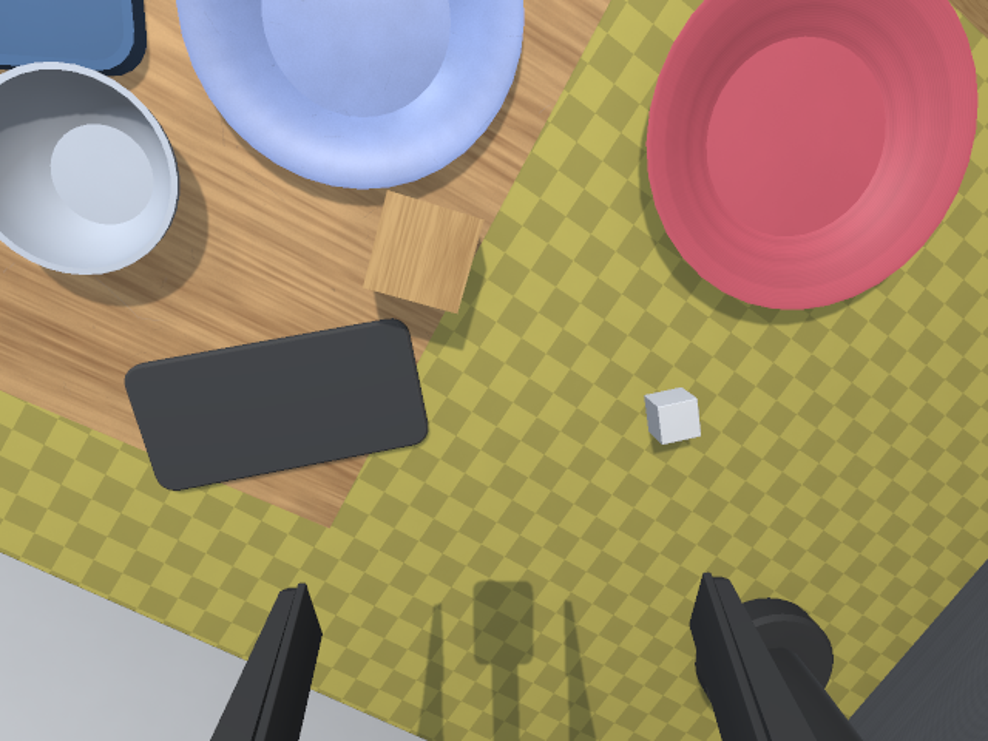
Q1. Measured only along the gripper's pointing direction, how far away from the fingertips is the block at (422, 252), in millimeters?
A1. Around 210 mm.

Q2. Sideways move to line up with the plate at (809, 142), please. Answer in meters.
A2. Right 0.177 m.

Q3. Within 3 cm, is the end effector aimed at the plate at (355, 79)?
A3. No.

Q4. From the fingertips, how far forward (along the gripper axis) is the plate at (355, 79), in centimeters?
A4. Around 27.7 cm.

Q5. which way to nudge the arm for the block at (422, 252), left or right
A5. Left.

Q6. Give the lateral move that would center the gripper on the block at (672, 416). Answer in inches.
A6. Right 4.0 in.

